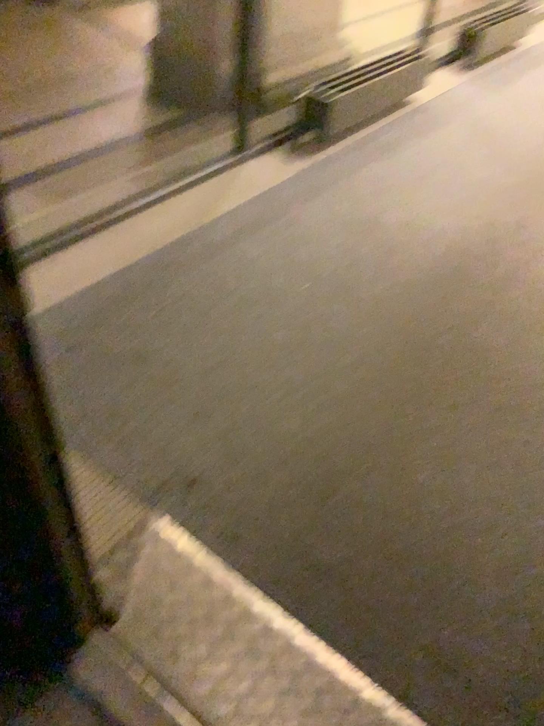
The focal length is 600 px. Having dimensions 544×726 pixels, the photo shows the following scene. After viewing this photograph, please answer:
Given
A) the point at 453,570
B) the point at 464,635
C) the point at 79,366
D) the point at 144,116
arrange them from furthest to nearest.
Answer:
the point at 144,116, the point at 79,366, the point at 453,570, the point at 464,635

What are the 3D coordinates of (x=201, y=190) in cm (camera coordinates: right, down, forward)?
(-35, -83, 300)

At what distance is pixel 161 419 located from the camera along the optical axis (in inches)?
73.6

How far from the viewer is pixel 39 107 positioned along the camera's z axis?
366 centimetres

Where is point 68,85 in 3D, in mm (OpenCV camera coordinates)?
(-1348, -1794, 3988)

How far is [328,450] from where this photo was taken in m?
1.83

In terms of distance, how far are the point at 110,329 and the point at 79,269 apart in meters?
0.40

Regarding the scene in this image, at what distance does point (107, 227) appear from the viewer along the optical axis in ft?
8.71

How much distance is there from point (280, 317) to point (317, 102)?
165cm

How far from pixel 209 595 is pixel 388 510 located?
21.8 inches

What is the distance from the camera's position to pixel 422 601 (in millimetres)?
1497

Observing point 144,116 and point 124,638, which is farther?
point 144,116

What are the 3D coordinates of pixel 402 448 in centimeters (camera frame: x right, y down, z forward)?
(41, 29, 186)

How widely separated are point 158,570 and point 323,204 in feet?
6.69

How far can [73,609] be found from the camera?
1.28 metres

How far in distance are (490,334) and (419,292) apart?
13.3 inches

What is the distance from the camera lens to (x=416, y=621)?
4.79ft

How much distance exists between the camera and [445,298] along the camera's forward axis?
248cm

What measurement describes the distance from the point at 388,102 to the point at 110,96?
182 centimetres

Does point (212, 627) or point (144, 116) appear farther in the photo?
point (144, 116)

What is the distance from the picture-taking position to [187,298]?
2.34m

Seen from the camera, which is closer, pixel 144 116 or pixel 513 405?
pixel 513 405

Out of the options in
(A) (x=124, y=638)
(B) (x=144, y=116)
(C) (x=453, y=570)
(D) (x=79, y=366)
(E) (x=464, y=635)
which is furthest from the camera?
(B) (x=144, y=116)
